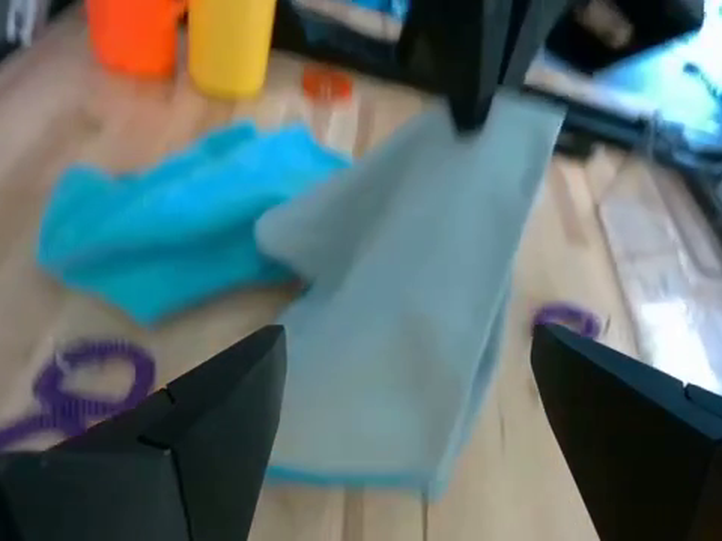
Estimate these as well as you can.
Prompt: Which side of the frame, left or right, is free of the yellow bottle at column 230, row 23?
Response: right

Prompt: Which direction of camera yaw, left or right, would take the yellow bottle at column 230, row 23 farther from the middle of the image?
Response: right

